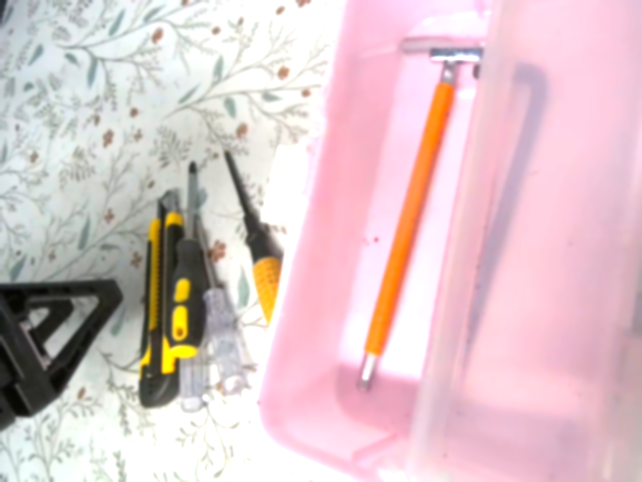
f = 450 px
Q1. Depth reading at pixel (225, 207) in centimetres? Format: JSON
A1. {"estimate_cm": 36.3}

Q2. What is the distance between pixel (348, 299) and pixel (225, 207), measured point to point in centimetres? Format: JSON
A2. {"estimate_cm": 14.0}

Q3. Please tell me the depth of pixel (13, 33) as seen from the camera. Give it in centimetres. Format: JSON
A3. {"estimate_cm": 62.7}

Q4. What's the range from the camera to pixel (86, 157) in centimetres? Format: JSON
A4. {"estimate_cm": 47.8}

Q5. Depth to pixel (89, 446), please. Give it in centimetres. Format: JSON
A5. {"estimate_cm": 38.0}

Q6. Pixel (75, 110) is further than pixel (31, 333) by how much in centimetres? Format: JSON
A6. {"estimate_cm": 23.9}

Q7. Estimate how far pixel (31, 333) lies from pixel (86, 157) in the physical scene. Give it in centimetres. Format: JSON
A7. {"estimate_cm": 25.4}

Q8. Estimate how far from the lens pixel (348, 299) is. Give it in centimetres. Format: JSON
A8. {"estimate_cm": 27.5}

